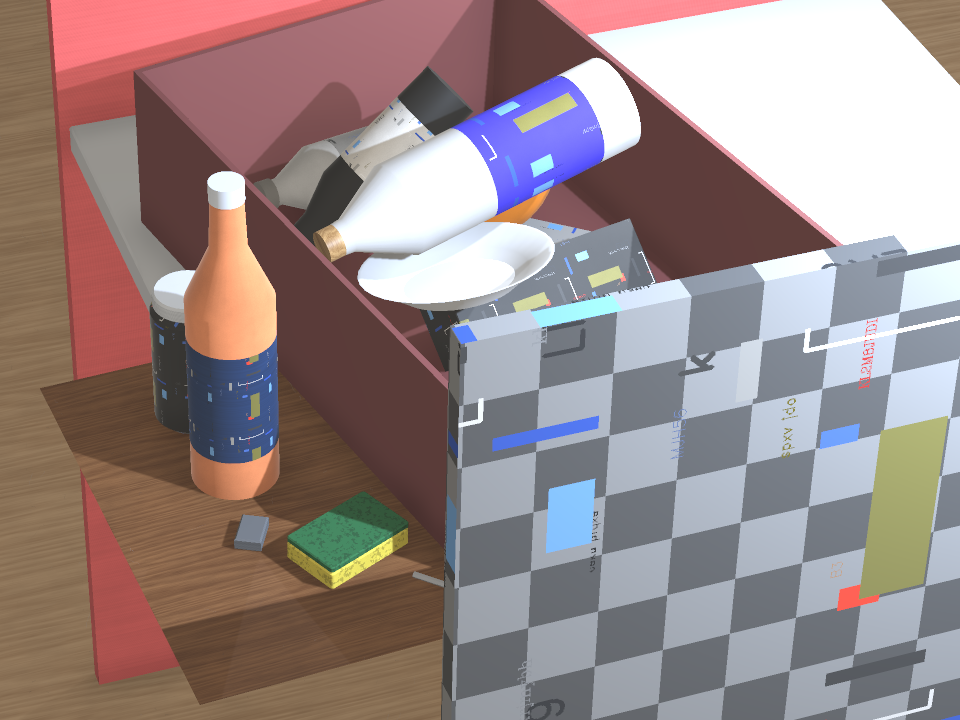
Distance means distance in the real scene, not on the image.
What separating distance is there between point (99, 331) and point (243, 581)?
0.760 m

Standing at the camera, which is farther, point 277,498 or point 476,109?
point 476,109

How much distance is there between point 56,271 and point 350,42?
1312 millimetres

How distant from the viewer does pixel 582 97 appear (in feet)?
8.935

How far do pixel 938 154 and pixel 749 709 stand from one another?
1.007m

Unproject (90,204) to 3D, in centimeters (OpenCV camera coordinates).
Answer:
(-39.8, -15.9, 312.1)

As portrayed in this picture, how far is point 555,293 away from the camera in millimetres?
2731

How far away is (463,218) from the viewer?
2687 millimetres

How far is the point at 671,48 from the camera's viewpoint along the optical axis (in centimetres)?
320.2

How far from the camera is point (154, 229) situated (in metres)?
2.903

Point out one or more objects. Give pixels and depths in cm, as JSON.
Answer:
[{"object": "bottle", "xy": [487, 164], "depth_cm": 268.4}]

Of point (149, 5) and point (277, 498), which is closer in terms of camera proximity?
point (277, 498)

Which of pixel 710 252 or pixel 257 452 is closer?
pixel 257 452

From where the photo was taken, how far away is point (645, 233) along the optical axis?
9.523 ft

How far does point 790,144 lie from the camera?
10.045ft

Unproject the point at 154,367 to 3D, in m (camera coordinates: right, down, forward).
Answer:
(-0.282, 0.006, 2.643)

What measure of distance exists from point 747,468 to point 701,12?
4.223 ft

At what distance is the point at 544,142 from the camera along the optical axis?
8.872 ft
